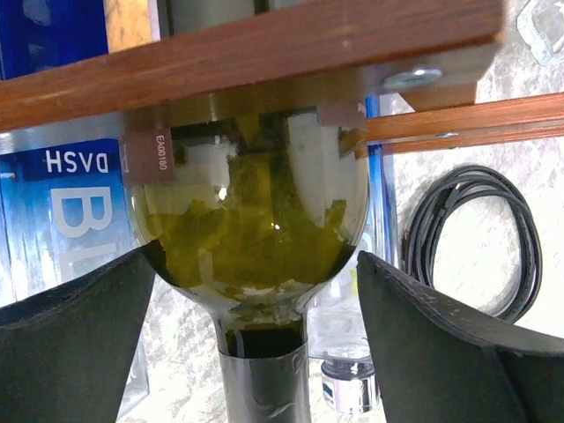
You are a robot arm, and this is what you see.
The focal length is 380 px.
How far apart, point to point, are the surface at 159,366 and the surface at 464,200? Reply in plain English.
The distance is about 28.7 cm.

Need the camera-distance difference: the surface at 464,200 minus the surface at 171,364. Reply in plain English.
About 8.5 cm.

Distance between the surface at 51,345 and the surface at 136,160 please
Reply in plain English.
About 4.5 cm.

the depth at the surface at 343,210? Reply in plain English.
That's 10.3 cm.

